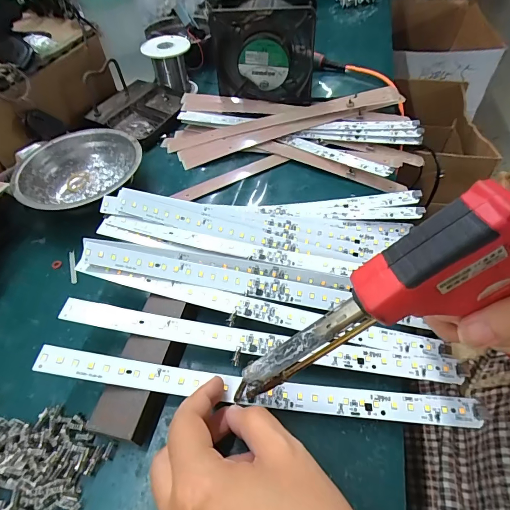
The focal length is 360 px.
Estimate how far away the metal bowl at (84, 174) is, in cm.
37.7
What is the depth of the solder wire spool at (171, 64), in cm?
49.2
